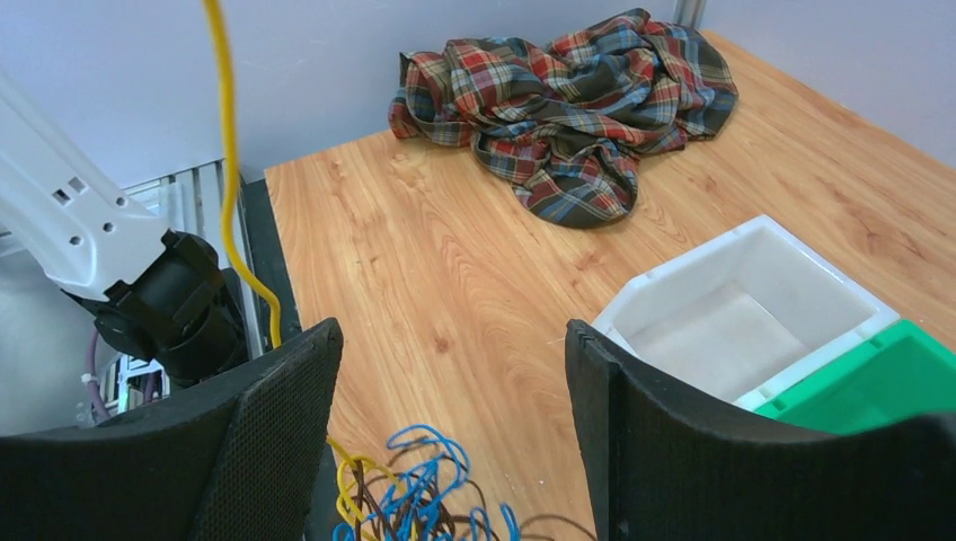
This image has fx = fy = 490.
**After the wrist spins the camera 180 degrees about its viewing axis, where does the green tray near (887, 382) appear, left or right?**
left

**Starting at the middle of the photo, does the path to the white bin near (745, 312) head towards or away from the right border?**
towards

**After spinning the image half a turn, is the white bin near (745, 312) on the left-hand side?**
yes

